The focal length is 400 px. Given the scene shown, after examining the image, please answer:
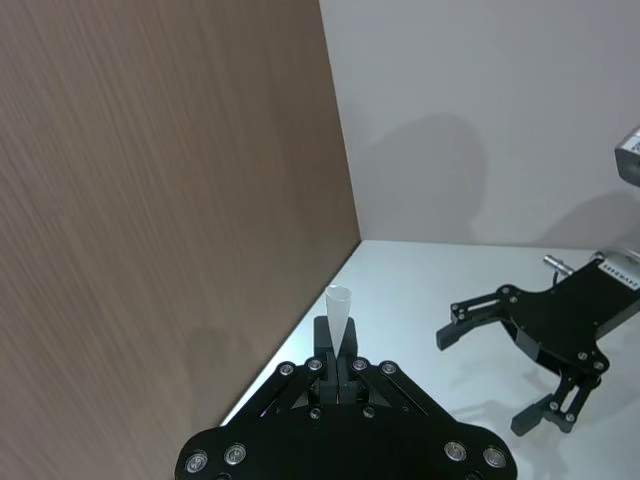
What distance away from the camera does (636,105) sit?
0.545 metres

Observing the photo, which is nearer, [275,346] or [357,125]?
[275,346]

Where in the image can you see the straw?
(339, 308)

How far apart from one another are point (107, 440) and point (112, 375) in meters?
0.064

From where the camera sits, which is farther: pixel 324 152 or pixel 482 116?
pixel 324 152

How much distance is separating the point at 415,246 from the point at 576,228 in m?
0.308

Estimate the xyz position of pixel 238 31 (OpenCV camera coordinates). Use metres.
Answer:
(-0.104, -0.271, 0.504)

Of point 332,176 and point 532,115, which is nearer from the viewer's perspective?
point 532,115

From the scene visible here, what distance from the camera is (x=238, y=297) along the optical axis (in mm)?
546

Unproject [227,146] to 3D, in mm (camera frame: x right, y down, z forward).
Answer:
(-117, -122, 503)

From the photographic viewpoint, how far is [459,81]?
2.096 ft

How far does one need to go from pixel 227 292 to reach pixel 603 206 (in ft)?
2.033

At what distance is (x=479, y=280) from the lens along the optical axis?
2.373 feet

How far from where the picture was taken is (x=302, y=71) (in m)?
0.648

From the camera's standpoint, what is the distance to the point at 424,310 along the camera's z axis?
0.668 meters

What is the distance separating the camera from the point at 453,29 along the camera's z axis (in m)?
0.596

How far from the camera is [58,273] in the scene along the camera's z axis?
33.1cm

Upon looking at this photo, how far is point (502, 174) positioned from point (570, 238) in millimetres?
171
